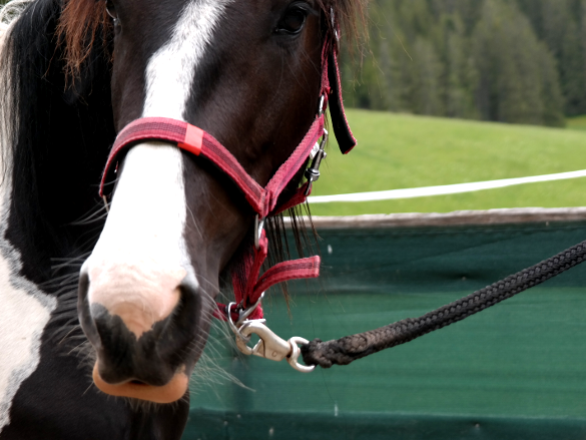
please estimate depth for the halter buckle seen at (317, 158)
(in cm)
112.9 centimetres
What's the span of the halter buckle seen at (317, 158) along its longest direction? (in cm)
6.5 centimetres
